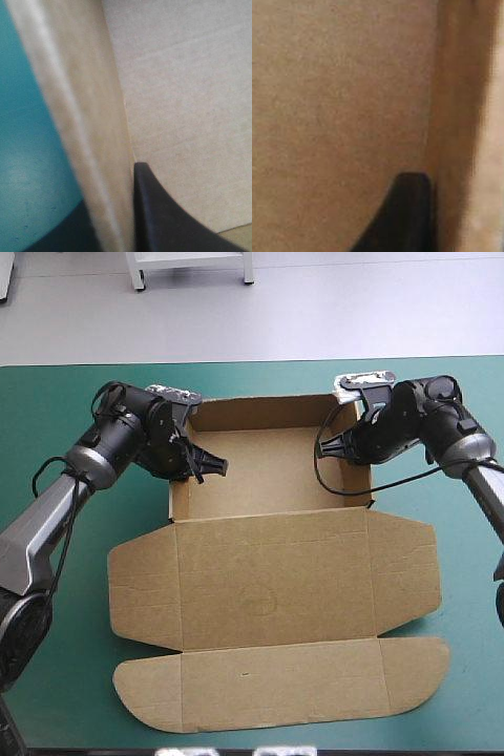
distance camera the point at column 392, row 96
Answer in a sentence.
The distance between the lens and the point at column 392, row 96 is 173 mm.
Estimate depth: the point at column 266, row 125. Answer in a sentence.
The z-distance from the camera to the point at column 266, row 125 is 183 mm.
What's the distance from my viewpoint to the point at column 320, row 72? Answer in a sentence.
The distance from the camera to the point at column 320, row 72 comes out to 177 mm.
